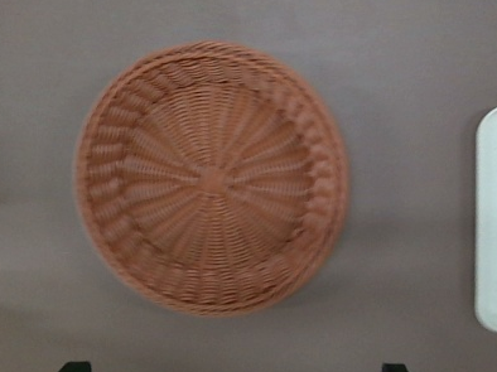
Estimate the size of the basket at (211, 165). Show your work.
Physical size ≈ 29.3 cm
Opposite edges: (211, 42), (211, 315)
Size in pixels = 315 − 42 = 273 px
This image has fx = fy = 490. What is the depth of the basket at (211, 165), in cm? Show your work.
Depth = focal length × physical size ÷ size in pixels = 490 × 29.3 ÷ 273 = 52.6 cm
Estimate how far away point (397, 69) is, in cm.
54.0
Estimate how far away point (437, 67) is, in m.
0.538
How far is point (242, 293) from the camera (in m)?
0.557
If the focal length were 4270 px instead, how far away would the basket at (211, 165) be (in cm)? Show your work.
Depth = focal length × physical size ÷ size in pixels = 4270 × 29.3 ÷ 273 = 458.3 cm
